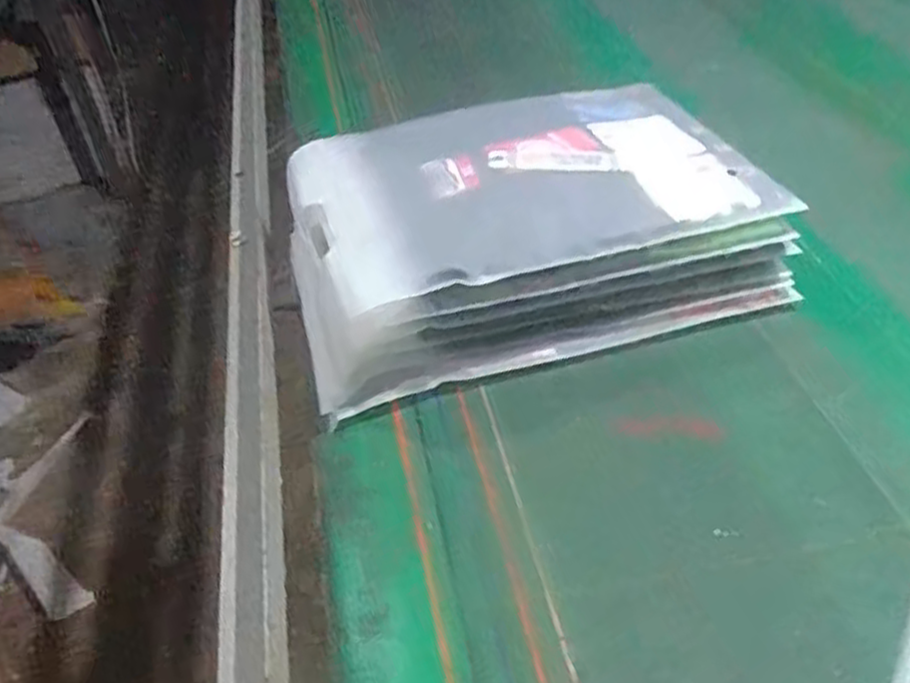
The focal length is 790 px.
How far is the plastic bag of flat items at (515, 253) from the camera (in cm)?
65.2
